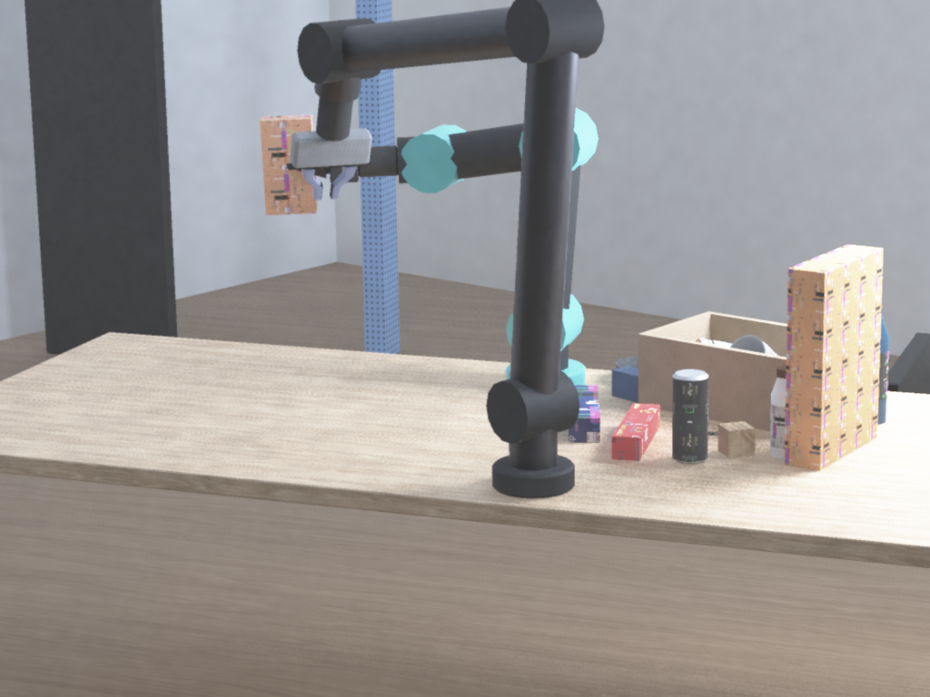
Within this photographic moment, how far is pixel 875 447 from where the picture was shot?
3.332 meters

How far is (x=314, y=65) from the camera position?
327.7cm

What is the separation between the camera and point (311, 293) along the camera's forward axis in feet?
23.825

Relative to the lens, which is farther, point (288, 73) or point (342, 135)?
point (288, 73)

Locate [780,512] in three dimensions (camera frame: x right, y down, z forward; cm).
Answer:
(43.6, 22.6, 303.8)

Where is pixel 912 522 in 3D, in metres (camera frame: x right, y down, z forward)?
(0.608, 0.236, 2.987)

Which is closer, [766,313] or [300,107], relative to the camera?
[766,313]

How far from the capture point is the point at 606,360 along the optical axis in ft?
20.760

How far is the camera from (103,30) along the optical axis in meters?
6.198

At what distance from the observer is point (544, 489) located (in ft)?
10.202

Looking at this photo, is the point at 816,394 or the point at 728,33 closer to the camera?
the point at 816,394

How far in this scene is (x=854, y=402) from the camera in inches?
129.67

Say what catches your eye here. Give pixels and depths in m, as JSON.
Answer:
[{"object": "box", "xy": [587, 417], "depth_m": 3.377}]

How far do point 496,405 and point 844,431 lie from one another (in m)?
0.543

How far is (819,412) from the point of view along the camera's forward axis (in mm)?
3201

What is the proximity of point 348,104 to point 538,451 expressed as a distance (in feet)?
2.052

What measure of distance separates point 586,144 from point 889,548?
0.964m

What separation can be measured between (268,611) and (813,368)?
1.585 m
